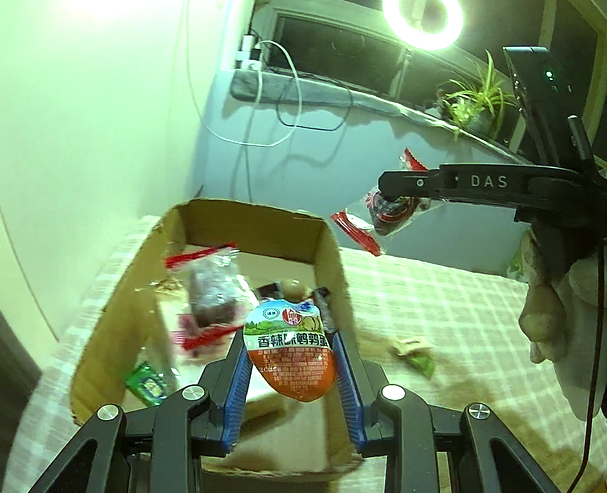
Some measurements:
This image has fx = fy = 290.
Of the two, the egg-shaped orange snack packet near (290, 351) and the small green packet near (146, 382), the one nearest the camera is the egg-shaped orange snack packet.
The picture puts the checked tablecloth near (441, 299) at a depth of 356 mm.
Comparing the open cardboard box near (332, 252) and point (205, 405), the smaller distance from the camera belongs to point (205, 405).
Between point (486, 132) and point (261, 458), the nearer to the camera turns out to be point (261, 458).
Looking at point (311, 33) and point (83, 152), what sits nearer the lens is point (83, 152).
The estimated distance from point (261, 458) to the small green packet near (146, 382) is 99 mm.
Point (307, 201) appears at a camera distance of 813 mm.
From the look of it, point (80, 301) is 232 mm from the camera.
